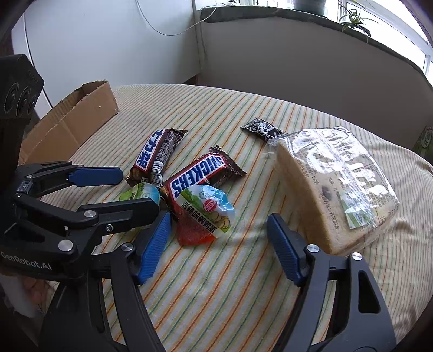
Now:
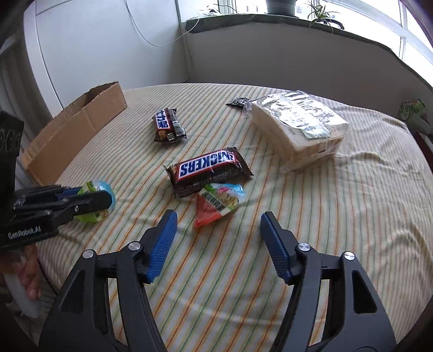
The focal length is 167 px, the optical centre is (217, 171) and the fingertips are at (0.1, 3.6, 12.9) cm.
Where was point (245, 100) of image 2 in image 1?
[268, 127]
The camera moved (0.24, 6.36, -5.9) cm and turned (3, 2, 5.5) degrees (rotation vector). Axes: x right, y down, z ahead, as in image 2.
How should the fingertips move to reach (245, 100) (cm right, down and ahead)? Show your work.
In image 1: (268, 127)
Lens distortion: too large to triangulate
Estimated depth: about 24.6 cm
Right of the camera: about 4.5 cm
Down from the camera: about -11.2 cm
Offset = (right, down, depth) - fingertips = (4.5, -11.2, 24.6) - (0.1, 3.6, 12.9) = (4.4, -14.8, 11.7) cm
Between the fingers? no
